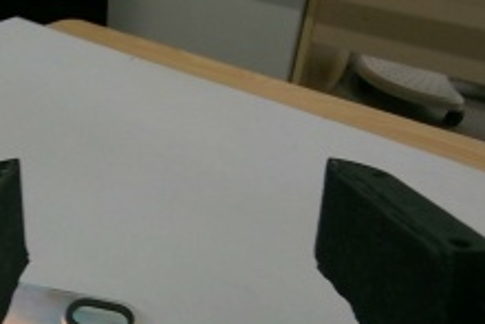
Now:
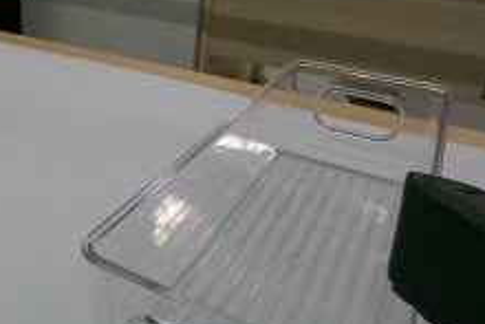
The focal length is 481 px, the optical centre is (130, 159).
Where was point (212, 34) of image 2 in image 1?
[318, 19]
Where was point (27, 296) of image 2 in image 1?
out of view
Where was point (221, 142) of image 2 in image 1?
out of view
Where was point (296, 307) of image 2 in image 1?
out of view
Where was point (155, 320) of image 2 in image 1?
out of view
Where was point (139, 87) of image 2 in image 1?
[319, 141]
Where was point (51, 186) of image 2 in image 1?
out of view
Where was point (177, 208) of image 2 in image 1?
out of view
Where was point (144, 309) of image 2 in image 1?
out of view
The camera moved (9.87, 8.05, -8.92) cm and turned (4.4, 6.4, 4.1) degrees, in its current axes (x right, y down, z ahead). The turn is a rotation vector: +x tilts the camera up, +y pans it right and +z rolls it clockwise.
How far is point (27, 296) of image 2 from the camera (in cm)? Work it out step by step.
Match in image 1: out of view, so can't triangulate
Depth by eye ≈ 23.4 cm
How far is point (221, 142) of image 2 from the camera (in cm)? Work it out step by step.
Match in image 1: out of view, so can't triangulate
Depth by eye ≈ 24.3 cm
